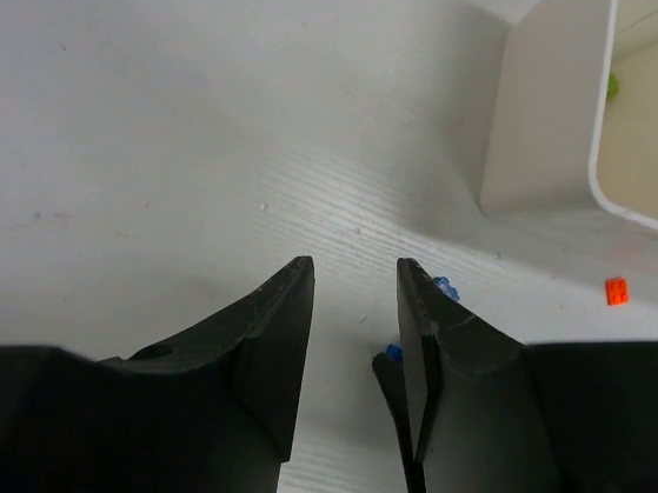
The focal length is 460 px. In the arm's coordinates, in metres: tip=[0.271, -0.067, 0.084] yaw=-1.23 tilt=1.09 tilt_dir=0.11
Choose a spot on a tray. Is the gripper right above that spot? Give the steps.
Tray: at (542, 128)
Spot straight below the gripper: (301, 274)
Offset right in the picture ≈ 0.100 m
Offset up in the picture ≈ 0.067 m
Picture right, in the arm's axes = (cos(yaw), sin(yaw)) = (cos(-1.23), sin(-1.23)) = (0.334, -0.942)
Picture up, in the arm's axes = (-sin(yaw), cos(yaw)) = (0.942, 0.334)
Move = offset right × picture right + offset up × picture up = 0.100 × (0.334, -0.942) + 0.067 × (0.942, 0.334) = (0.097, -0.072) m
Target = tip + move = (0.271, -0.067) + (0.097, -0.072) = (0.368, -0.139) m
Distance to move = √(0.097² + (-0.072)²) = 0.121 m
Lined up (within 0.02 m)? 0.121 ≥ 0.02, so no
